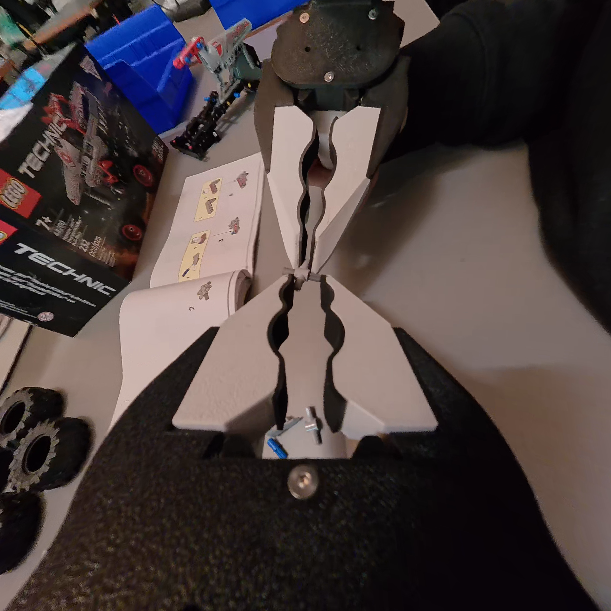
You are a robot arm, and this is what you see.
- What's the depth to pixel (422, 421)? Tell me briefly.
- Approximately 0.065 m.
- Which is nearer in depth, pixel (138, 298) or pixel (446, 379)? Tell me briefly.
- Closer: pixel (446, 379)
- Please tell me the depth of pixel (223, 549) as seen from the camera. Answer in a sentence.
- The depth is 0.042 m.
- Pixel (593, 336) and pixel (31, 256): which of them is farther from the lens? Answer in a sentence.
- Pixel (31, 256) is the more distant one.
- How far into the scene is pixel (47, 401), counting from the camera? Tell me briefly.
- Depth: 0.247 m.
